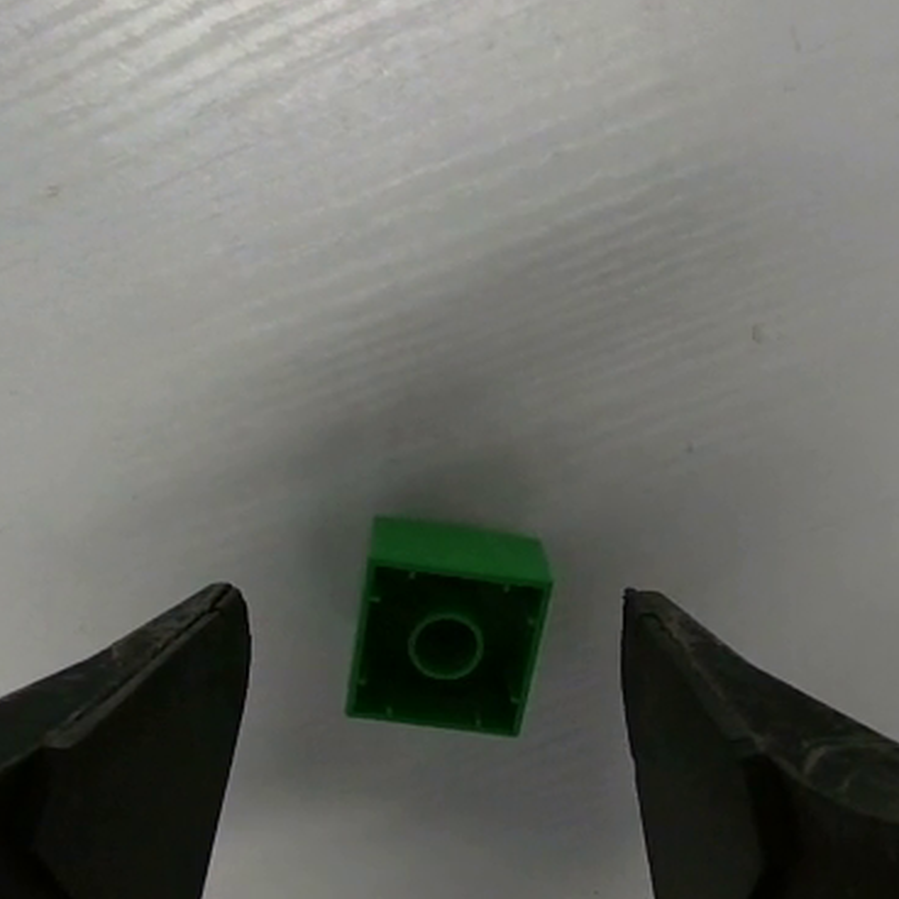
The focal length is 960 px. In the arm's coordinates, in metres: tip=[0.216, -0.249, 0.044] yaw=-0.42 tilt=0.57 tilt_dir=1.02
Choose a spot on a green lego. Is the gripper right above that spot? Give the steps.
Green lego: at (453, 614)
Where the gripper would land: (427, 571)
Gap right in the picture ≈ 0.005 m
Gap up in the picture ≈ -0.008 m
Picture right, in the arm's axes = (cos(yaw), sin(yaw)) = (cos(-0.42), sin(-0.42)) = (0.913, -0.408)
Picture up, in the arm's axes = (-sin(yaw), cos(yaw)) = (0.408, 0.913)
Move = gap right × picture right + gap up × picture up = 0.005 × (0.913, -0.408) + (-0.008) × (0.408, 0.913) = (0.001, -0.009) m
New position = tip + move = (0.216, -0.249) + (0.001, -0.009) = (0.217, -0.258) m
Length of the move = √(0.001² + (-0.009)²) = 0.009 m
Lined up (within 0.02 m)? 0.009 < 0.02, so yes
